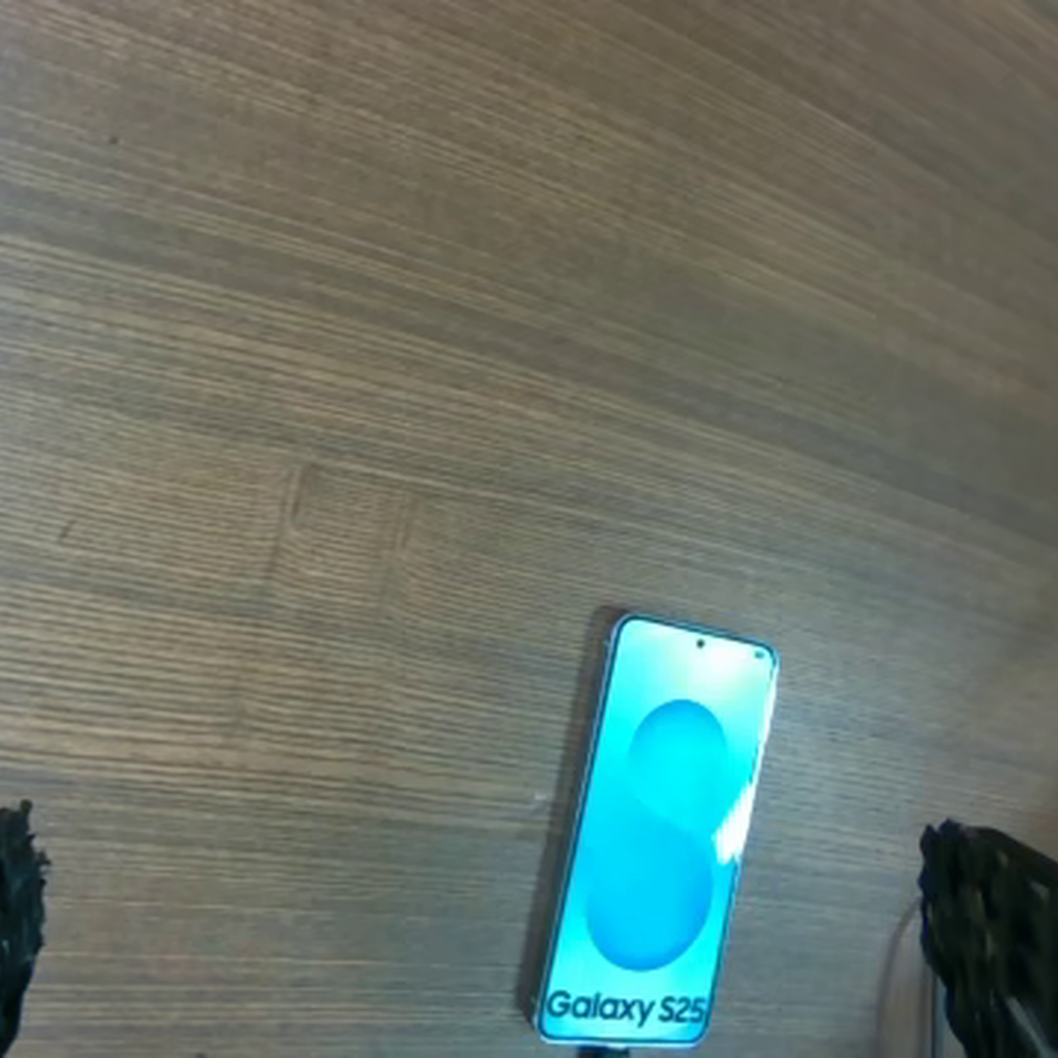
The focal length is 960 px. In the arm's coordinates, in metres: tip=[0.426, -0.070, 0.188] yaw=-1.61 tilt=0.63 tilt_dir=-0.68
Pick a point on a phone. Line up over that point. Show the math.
Phone: pixel (686, 692)
Where the gripper would land: (223, 664)
Error right in the picture: about 0.159 m
Error up in the picture: about -0.014 m
Picture right, in the arm's axes = (cos(yaw), sin(yaw)) = (cos(-1.61), sin(-1.61)) = (-0.039, -0.999)
Picture up, in the arm's axes = (-sin(yaw), cos(yaw)) = (0.999, -0.039)
Move = error right * picture right + error up * picture up = 0.159 * (-0.039, -0.999) + (-0.014) * (0.999, -0.039) = (-0.020, -0.158) m
Goal = tip + move = (0.426, -0.070) + (-0.020, -0.158) = (0.406, -0.228) m
Distance to move = sqrt((-0.020)^2 + (-0.158)^2) = 0.159 m
Lined up before the move (within 0.02 m)? 0.159 >= 0.02, so no
